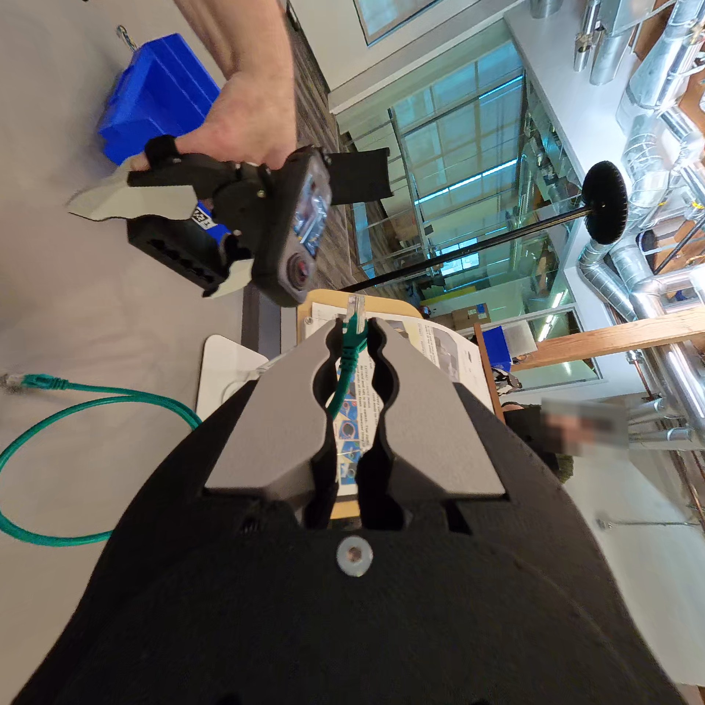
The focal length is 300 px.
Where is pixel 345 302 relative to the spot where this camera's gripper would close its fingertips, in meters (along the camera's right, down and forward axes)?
(-0.012, -0.070, 0.351)

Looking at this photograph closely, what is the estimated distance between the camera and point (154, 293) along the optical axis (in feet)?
1.371

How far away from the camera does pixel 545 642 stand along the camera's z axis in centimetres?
4.1

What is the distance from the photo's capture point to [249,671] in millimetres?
38

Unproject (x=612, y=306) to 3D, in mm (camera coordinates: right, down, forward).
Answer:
(2933, -520, 3340)

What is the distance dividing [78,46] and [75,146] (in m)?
0.163

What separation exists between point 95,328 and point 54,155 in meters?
0.207

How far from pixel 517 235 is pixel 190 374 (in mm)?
1824

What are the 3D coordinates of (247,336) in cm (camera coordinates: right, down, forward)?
(-20.5, -3.2, 57.7)

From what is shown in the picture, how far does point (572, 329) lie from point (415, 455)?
5.043 meters

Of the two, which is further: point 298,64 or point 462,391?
point 298,64

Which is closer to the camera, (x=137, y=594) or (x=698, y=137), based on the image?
(x=137, y=594)

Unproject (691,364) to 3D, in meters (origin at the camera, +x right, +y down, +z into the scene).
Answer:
(2.549, 0.090, 2.224)

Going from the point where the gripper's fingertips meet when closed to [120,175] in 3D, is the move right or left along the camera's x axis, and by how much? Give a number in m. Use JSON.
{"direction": "left", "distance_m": 0.160}

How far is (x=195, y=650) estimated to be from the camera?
0.040 meters

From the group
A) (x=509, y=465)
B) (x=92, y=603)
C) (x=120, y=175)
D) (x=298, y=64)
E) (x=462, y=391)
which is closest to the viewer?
(x=92, y=603)

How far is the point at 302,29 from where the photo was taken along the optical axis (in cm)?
385.4

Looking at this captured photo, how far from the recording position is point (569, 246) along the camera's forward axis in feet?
11.230

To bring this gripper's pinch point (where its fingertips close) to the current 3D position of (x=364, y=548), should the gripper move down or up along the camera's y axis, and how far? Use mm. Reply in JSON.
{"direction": "down", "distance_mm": 49}

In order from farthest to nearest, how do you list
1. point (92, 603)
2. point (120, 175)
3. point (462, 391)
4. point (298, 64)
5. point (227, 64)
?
point (298, 64) > point (227, 64) > point (120, 175) > point (462, 391) > point (92, 603)

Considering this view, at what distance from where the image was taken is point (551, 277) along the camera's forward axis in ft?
15.177

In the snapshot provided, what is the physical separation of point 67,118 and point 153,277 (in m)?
0.202

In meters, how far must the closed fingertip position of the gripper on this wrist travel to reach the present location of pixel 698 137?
3.401

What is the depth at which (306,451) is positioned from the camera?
7.2 centimetres

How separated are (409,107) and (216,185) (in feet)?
19.637

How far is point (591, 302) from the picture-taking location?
11.485 feet
